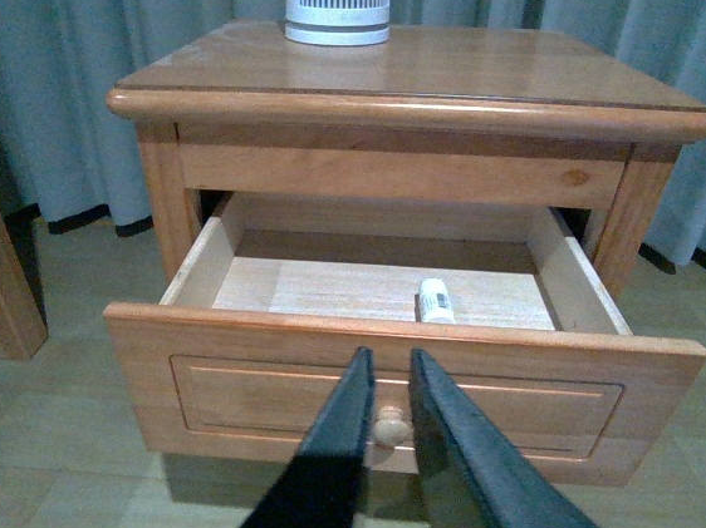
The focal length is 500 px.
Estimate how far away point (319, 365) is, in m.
0.32
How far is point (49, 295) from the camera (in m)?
0.91
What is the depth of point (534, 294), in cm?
50.9
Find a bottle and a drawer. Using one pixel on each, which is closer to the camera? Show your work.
Bottle: at (434, 297), depth ~ 46.3 cm
Drawer: at (288, 282), depth ~ 51.5 cm
Compare the depths: 46.3 < 51.5
Closer to the camera: bottle
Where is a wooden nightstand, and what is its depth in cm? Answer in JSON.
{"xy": [383, 167], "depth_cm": 42.0}
